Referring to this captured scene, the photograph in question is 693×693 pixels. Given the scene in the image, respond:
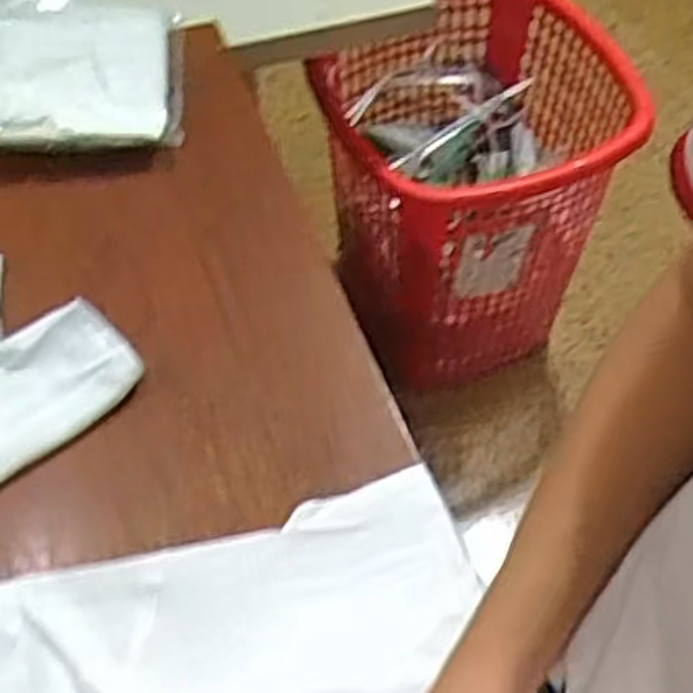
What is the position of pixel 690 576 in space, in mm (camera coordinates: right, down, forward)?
(130, 86, 377)

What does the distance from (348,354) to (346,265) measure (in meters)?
0.665

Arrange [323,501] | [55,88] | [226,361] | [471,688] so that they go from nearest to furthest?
[471,688]
[323,501]
[226,361]
[55,88]

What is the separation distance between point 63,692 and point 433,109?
1.143 m

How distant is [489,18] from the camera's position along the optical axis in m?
1.459

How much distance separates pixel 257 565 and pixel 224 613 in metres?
0.037

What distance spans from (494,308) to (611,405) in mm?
1017

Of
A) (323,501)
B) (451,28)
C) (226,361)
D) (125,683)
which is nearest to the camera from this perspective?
(125,683)

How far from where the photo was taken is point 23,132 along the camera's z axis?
867mm

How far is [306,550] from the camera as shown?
2.272ft

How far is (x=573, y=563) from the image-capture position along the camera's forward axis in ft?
1.504

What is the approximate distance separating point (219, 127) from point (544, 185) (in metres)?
0.485

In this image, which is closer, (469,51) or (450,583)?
(450,583)

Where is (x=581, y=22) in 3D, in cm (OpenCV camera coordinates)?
(36.1, -49.6, 146.4)

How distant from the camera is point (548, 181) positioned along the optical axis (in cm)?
123.3

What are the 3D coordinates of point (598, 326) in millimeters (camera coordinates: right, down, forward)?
(451, -37, 1756)

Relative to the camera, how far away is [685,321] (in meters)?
0.466

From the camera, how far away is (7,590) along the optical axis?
0.676 metres

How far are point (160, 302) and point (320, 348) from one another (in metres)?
0.135

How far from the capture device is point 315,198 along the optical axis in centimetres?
183.9

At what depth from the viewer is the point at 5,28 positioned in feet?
3.205

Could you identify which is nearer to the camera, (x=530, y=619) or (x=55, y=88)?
(x=530, y=619)

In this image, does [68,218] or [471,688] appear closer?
[471,688]
